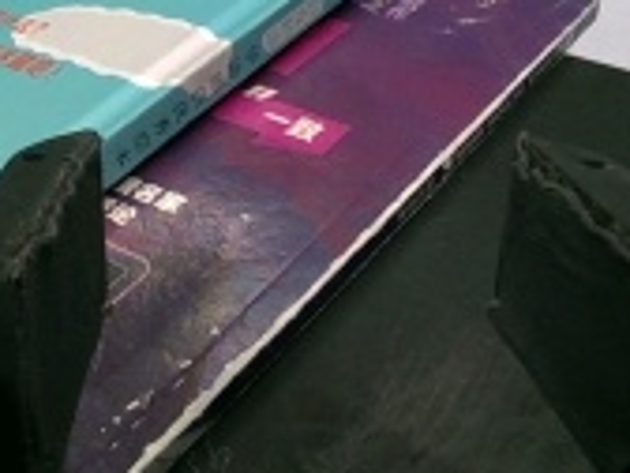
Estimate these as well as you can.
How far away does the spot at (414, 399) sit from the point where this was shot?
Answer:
The distance between the camera and the spot at (414, 399) comes out to 13.2cm.
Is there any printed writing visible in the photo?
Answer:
Yes, there is.
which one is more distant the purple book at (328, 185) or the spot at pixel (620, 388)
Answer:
Between the purple book at (328, 185) and the spot at pixel (620, 388), the object deeper in the scene is the purple book at (328, 185).
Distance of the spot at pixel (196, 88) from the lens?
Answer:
From the lens, the spot at pixel (196, 88) is about 16.1cm away.
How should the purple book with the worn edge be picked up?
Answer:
Grip it gently but firmly across its thickness, taking care not to scrape or tear the worn edge.
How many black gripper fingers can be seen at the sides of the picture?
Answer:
Two
